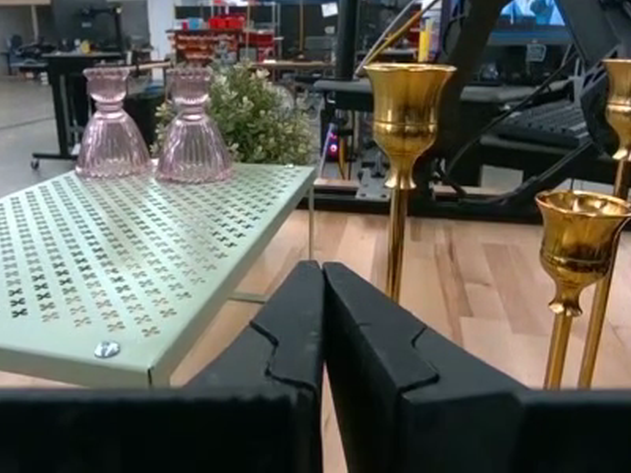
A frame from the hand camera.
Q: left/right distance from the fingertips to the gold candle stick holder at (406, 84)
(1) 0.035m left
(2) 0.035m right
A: (2) 0.035m right
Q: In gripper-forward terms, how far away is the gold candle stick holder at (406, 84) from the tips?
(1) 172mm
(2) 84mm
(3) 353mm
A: (2) 84mm
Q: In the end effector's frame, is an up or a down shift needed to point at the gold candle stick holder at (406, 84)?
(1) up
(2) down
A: (1) up
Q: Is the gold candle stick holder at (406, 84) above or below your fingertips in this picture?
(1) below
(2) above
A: (2) above
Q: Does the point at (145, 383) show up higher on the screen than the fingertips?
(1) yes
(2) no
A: (2) no
